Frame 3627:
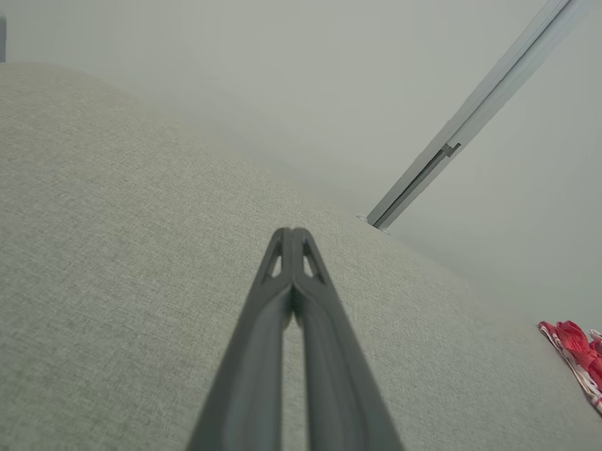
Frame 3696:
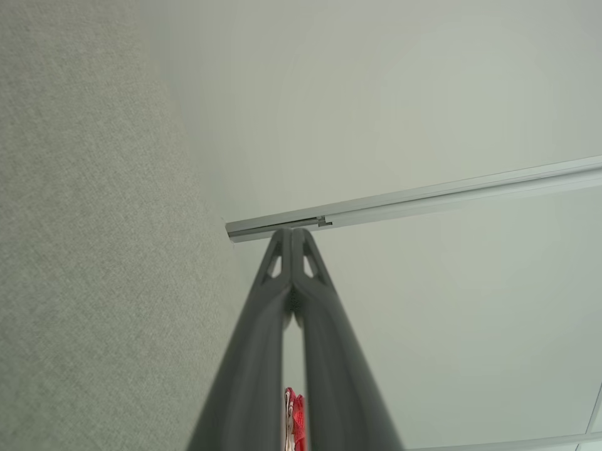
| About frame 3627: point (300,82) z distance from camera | 646 millimeters |
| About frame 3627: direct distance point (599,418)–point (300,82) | 733 millimeters |
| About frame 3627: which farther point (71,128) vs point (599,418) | Point (599,418) |
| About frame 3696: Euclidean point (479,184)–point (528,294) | 384 millimeters |
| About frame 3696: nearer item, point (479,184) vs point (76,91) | Point (76,91) |
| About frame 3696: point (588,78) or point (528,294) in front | Point (588,78) |
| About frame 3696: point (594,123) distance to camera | 624 millimeters |
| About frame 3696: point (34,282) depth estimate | 161 millimeters |
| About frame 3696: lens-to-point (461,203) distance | 731 millimeters |
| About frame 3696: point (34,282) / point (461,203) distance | 782 millimeters |
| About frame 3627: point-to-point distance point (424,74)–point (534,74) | 212 millimeters |
